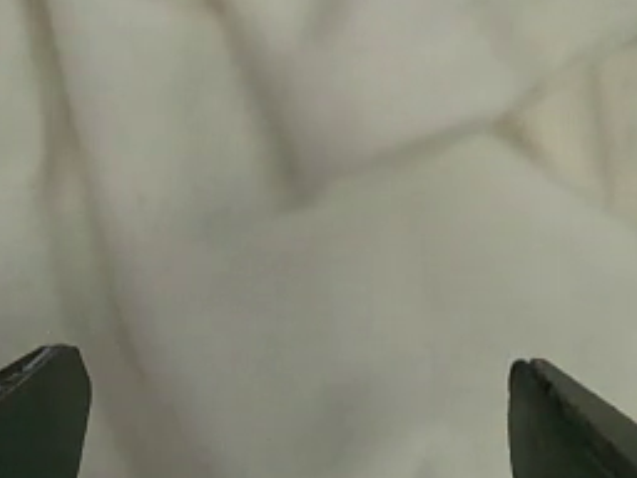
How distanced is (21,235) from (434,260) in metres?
0.10

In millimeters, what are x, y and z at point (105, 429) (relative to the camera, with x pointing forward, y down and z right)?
(213, 42, -46)

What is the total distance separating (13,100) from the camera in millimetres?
213

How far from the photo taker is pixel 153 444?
8.48 inches

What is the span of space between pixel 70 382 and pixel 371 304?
0.10 m

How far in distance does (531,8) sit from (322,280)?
86 mm

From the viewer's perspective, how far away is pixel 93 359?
0.21 m

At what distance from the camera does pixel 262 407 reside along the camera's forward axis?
8.79 inches

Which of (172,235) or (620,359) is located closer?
(172,235)

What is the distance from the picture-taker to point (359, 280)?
0.763ft

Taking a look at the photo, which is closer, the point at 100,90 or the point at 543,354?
the point at 100,90

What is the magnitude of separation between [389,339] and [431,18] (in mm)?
79

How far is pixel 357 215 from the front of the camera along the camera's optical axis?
0.23 m

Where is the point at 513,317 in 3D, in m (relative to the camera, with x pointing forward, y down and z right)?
(0.240, 0.019, 0.048)

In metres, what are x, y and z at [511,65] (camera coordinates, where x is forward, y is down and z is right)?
(0.240, -0.042, 0.047)

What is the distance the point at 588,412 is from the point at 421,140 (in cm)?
13.1

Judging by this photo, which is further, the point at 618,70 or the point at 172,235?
the point at 618,70

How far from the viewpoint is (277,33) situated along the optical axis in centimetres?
23.3

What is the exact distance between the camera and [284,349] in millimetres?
226

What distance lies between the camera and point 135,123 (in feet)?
0.72
